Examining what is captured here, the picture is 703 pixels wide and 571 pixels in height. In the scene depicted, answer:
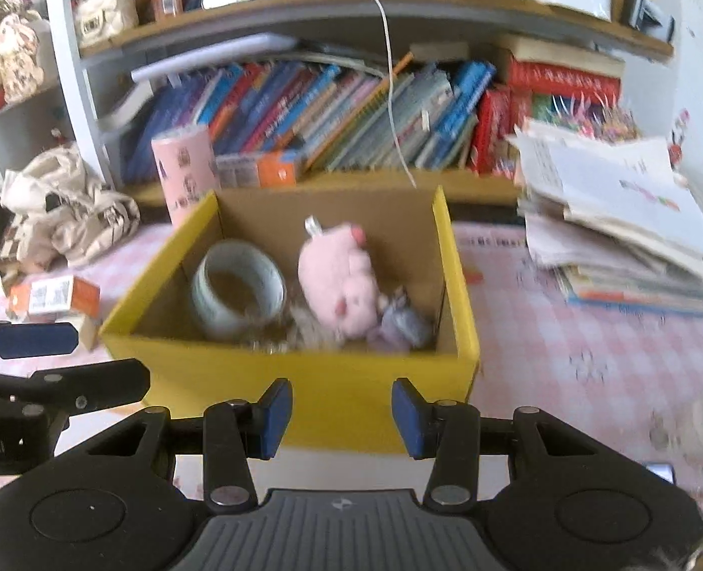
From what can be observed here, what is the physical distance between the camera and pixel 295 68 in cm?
49.7

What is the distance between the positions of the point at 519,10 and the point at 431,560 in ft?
1.765

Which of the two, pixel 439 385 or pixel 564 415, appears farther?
pixel 564 415

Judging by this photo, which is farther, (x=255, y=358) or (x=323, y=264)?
(x=323, y=264)

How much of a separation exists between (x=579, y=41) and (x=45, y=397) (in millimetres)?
712

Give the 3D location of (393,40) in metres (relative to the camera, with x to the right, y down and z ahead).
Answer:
(0.073, -0.412, 0.533)

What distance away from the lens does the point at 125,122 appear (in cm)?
51.0

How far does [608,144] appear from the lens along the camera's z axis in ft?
1.474

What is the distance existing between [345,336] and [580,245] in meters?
0.279

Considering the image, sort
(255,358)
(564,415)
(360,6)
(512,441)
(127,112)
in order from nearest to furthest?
(512,441)
(255,358)
(564,415)
(360,6)
(127,112)

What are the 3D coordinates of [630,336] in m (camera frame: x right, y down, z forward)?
(0.323, 0.055, 0.343)

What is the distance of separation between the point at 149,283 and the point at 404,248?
0.250 m

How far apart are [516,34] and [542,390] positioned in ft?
1.656

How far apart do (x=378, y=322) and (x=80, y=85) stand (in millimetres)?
591

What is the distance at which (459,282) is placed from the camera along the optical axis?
24.0cm

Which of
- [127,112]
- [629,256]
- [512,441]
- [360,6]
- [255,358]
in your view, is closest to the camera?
[512,441]

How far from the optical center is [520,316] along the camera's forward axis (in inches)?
14.90

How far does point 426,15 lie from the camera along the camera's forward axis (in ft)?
1.510

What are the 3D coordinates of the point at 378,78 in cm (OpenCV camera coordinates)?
(4.2, -31.0, 50.1)

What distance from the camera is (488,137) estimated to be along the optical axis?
1.754 feet

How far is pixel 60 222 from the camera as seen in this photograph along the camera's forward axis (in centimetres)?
47.9

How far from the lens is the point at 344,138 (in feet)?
1.839

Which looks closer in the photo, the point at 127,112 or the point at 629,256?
the point at 629,256
